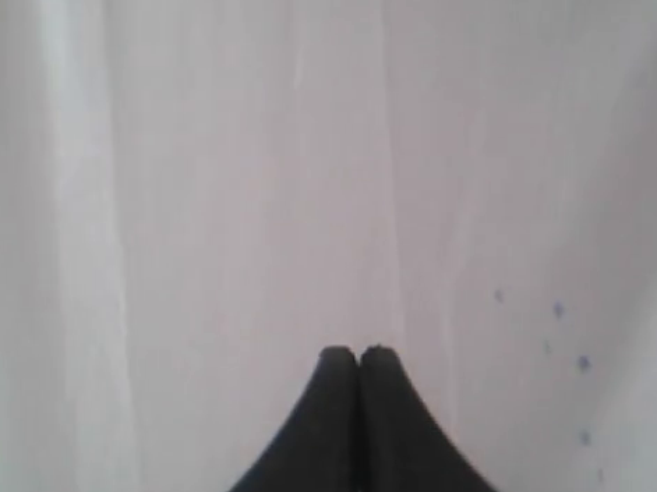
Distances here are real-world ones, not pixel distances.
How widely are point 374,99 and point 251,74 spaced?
0.108 metres

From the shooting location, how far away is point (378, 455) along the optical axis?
84 millimetres

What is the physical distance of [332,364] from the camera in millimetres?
109

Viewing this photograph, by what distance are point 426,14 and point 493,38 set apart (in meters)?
0.059

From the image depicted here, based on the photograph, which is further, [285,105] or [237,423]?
[237,423]

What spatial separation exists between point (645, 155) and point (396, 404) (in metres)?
0.550

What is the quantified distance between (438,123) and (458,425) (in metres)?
0.271

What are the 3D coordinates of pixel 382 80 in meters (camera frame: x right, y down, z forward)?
(0.046, -0.141, 0.576)

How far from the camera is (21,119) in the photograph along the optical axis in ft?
2.062

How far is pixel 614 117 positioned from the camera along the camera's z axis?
1.860ft

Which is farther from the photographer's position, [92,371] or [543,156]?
[92,371]

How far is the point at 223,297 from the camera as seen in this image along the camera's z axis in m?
0.625

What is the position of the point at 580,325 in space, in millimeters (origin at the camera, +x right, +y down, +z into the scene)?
(222, 70, 603)

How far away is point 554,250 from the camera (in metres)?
0.590

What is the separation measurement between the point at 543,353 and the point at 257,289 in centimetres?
26.0

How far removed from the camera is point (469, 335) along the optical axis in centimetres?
61.1

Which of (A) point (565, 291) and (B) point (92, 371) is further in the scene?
(B) point (92, 371)

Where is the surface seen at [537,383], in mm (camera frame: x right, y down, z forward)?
(186, 123, 615)

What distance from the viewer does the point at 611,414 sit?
2.019 feet

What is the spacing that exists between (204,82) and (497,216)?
0.917 ft

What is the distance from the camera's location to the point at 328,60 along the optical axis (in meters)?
0.579
